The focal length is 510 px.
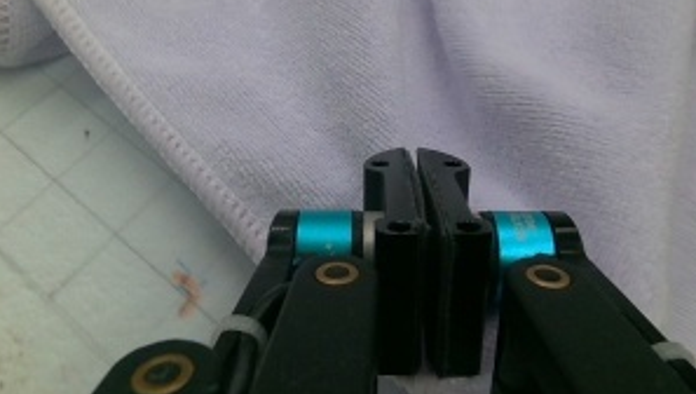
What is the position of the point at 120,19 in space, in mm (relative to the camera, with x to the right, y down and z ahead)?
(-55, -43, 122)

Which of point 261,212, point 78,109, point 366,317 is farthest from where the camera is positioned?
point 78,109

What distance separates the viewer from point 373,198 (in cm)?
9.4

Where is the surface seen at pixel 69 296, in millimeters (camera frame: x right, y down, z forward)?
(-65, 23, 122)

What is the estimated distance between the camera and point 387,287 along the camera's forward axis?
3.10 inches

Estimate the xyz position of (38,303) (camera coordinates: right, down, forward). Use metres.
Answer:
(-0.072, 0.025, 0.121)

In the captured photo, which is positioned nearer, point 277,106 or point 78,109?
point 277,106

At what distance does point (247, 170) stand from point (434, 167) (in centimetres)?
3.7

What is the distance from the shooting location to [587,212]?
102mm

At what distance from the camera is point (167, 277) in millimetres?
124

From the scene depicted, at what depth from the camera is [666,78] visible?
0.411ft

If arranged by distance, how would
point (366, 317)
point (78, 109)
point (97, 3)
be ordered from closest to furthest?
1. point (366, 317)
2. point (97, 3)
3. point (78, 109)

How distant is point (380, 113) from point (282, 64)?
0.095 ft

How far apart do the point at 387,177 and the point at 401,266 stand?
19 millimetres

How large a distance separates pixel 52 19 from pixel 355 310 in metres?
0.105

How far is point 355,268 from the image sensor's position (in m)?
0.074

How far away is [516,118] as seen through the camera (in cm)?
11.6

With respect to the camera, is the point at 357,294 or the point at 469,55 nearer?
the point at 357,294

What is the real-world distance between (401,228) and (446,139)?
0.050m

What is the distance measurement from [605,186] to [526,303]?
50 mm

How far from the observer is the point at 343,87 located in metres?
0.117

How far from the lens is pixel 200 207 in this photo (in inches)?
5.16

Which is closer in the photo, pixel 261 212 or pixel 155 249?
pixel 261 212
